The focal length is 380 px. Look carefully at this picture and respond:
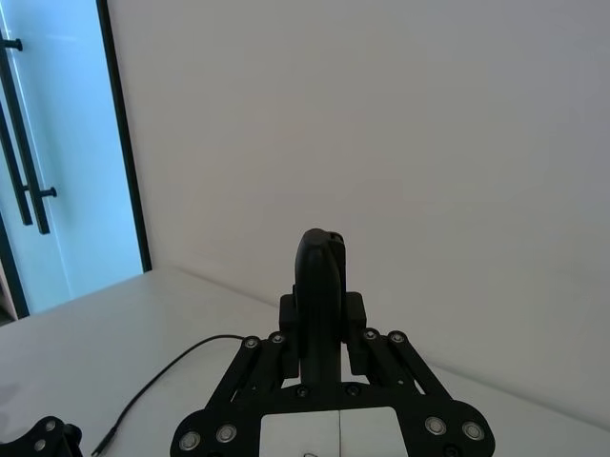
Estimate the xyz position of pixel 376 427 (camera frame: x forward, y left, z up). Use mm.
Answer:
(101, -19, -54)

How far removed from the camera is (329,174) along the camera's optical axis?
532mm

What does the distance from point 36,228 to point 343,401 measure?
1740 millimetres

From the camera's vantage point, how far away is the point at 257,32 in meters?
0.542

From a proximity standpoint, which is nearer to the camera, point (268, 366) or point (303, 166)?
point (268, 366)

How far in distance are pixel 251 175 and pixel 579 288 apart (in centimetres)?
47.7

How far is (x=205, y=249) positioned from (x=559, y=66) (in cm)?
65.5

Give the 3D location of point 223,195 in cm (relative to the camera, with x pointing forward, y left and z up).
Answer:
(69.6, 15.5, 6.1)

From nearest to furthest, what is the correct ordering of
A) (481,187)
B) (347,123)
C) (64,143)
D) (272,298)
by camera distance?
(481,187) → (347,123) → (272,298) → (64,143)

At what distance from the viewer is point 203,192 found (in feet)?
2.402

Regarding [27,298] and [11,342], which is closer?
[11,342]

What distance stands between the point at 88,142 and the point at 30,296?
1222 mm

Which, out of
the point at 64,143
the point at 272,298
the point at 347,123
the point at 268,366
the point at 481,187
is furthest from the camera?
the point at 64,143

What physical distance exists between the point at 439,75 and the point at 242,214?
0.401 metres

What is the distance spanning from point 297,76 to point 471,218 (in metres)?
0.300

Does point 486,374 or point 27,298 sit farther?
point 27,298

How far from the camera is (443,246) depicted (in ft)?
1.484

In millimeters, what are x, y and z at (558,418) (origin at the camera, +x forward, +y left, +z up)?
(405, -275, -208)

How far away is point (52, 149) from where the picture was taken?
1.190m

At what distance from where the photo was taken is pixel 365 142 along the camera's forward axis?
0.482 meters

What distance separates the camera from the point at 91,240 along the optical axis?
1184 millimetres

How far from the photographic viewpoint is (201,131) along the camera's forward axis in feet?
2.245

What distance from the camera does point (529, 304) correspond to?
40.6 centimetres
